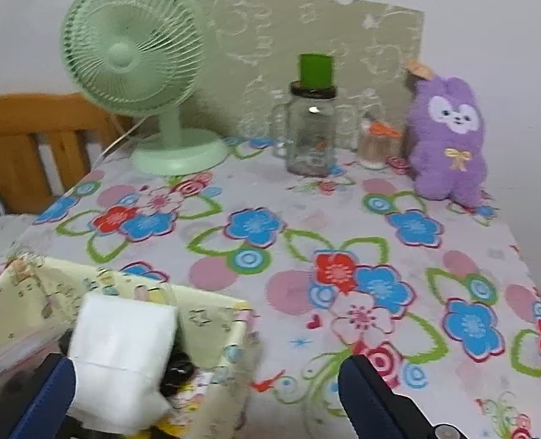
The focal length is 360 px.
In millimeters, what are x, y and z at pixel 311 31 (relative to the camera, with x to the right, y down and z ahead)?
(84, -329, 573)

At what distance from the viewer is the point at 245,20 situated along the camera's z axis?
1.902 feet

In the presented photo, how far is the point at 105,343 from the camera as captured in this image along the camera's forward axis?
196 mm

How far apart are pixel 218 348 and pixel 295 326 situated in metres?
0.106

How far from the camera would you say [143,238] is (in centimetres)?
42.7

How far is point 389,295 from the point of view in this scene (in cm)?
36.3

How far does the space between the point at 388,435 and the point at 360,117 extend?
63.2 cm

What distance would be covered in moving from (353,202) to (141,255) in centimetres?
29.7

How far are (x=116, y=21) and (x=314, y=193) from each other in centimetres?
36.4

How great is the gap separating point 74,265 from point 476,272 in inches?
17.24

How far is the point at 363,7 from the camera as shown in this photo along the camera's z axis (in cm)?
53.1

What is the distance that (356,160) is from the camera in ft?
2.069

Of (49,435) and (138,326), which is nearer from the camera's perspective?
(49,435)

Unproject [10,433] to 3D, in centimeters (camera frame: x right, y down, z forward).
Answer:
(-6.1, 5.1, 5.8)

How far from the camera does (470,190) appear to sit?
0.512m

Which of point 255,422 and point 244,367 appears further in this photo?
point 255,422

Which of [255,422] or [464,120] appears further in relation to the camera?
[464,120]

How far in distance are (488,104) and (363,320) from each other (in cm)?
51.0

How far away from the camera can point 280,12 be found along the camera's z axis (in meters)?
0.562

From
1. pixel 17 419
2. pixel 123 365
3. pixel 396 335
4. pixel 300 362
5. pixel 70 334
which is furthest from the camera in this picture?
pixel 396 335

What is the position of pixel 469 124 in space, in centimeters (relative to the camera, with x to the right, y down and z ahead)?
(32.5, -15.8, 50.9)

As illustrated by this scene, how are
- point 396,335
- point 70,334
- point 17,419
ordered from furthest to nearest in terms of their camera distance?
point 396,335 > point 70,334 > point 17,419

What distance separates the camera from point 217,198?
1.666ft
